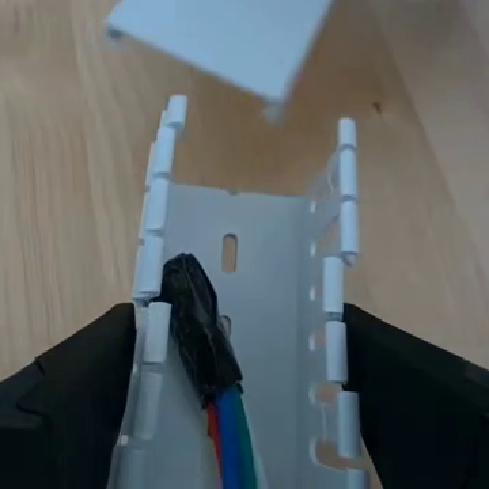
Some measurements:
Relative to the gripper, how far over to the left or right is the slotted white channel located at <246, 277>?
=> About 0.3 cm right.
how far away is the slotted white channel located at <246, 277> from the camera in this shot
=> Maybe 12.8 cm.
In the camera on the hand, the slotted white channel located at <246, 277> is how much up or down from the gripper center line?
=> 0.4 cm up in the wrist view.
